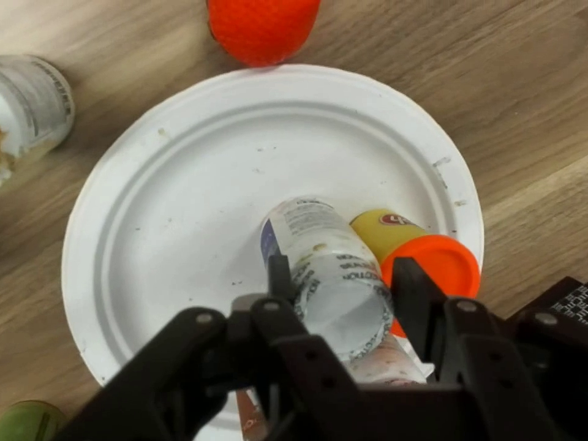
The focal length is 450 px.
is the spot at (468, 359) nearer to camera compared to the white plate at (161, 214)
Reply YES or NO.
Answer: YES
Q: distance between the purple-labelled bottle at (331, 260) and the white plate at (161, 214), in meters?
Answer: 0.102
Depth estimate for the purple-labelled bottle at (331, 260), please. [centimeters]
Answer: 16.1
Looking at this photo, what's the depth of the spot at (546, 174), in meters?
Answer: 0.266
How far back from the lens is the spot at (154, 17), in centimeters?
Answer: 19.4
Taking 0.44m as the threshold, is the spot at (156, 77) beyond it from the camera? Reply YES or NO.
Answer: NO
